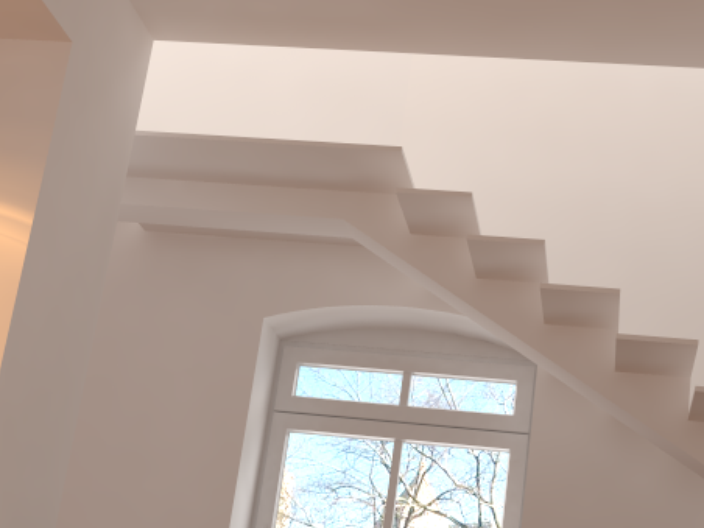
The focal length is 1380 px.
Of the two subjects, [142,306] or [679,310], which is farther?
[142,306]

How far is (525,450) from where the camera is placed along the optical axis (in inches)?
253

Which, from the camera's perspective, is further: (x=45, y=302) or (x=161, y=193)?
(x=161, y=193)

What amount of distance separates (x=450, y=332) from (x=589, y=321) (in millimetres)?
1301

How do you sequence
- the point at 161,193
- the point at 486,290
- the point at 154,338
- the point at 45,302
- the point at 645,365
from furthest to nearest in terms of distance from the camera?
the point at 154,338, the point at 161,193, the point at 486,290, the point at 645,365, the point at 45,302

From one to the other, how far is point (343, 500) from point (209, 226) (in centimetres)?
268

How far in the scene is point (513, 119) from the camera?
6.66 metres

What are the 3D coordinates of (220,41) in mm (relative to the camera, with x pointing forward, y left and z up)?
(5628, 526, 894)

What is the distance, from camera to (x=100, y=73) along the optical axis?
519cm

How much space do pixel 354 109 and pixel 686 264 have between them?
5.86ft

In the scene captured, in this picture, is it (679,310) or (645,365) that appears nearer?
(645,365)

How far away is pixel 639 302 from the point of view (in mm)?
6236

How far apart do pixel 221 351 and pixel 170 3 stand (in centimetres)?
179

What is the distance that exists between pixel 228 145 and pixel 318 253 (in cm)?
109

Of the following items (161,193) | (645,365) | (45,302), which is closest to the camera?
(45,302)

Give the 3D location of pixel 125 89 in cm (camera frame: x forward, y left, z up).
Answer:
(544, 87, 67)

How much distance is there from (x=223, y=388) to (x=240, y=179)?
1.05 m

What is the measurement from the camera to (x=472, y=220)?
5570 millimetres

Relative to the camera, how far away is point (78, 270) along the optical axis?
5.11 m

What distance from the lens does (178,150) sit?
18.9 ft

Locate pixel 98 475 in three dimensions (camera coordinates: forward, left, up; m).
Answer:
(6.39, 1.16, -0.97)

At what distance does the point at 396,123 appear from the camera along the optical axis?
6759 millimetres

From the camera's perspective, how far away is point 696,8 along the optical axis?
192 inches
